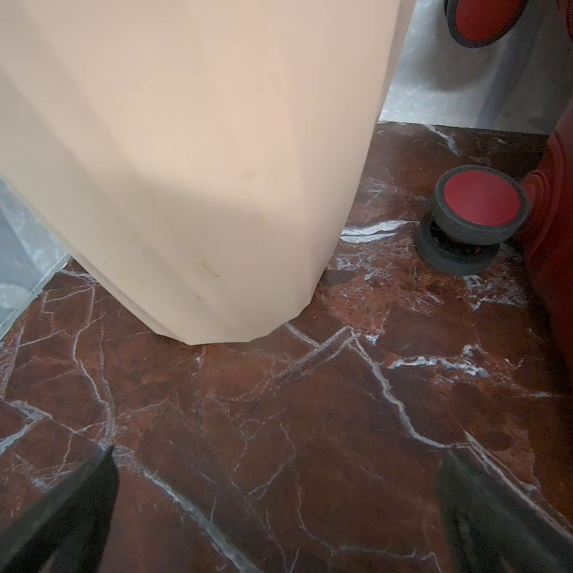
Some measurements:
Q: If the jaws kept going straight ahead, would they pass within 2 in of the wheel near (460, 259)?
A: No.
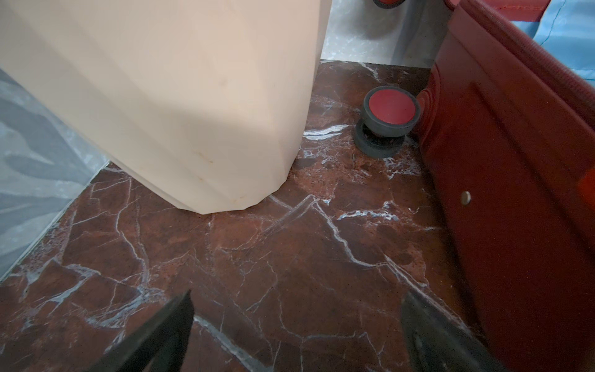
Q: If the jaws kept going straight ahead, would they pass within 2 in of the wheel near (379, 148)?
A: No.
